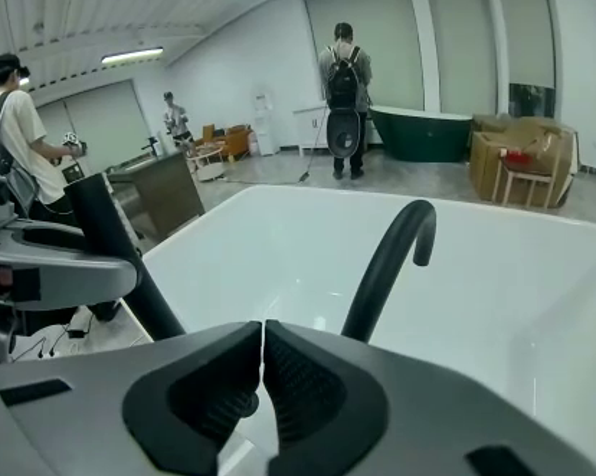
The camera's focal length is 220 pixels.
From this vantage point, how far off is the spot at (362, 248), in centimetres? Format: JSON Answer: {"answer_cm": 81.2}
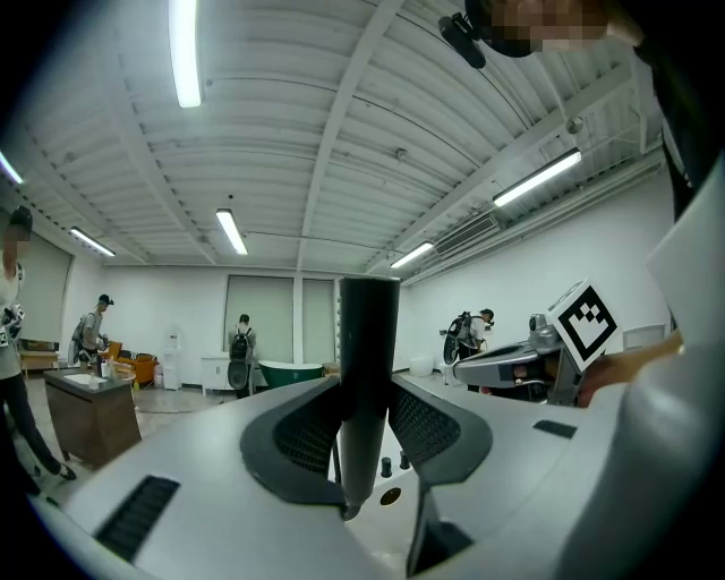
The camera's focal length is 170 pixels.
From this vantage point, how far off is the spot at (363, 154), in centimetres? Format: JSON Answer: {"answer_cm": 144.4}
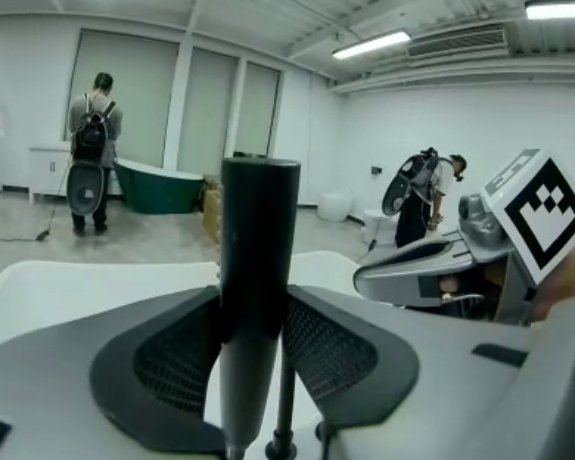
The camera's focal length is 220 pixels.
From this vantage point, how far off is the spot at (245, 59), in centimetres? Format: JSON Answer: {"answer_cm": 280.0}
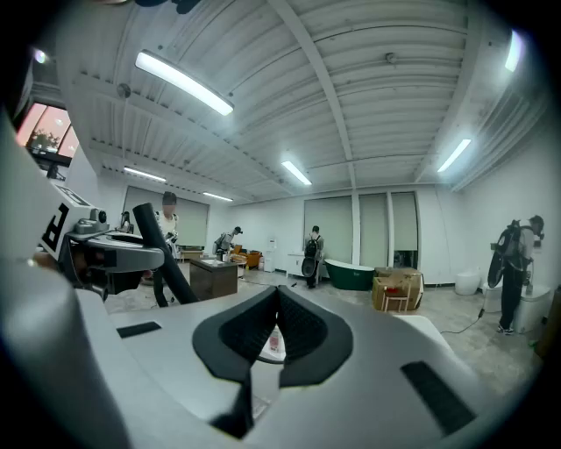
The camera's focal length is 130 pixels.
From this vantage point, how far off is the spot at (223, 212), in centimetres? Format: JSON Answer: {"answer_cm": 591.1}
